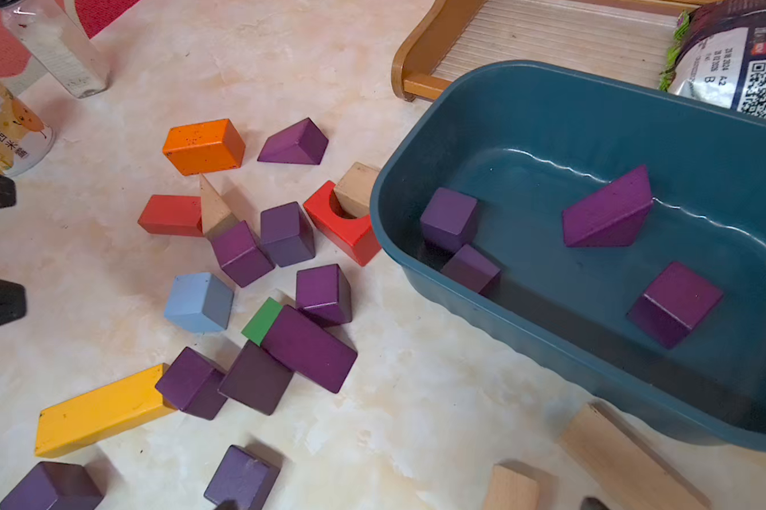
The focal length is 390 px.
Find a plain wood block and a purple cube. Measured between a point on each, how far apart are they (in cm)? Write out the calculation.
Plain wood block: at (637, 481), depth ≈ 19.1 cm
Purple cube: at (52, 499), depth ≈ 22.1 cm
Gap in the image plane ≈ 31.8 cm
Depth gap = 22.1 − 19.1 = 3.0 cm
Straight-line distance = √(gap in the image plane² + depth gap²) = √(31.8² + 3.0²) = 31.9 cm
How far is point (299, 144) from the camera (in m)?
0.326
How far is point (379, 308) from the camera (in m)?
0.272
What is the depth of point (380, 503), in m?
0.219
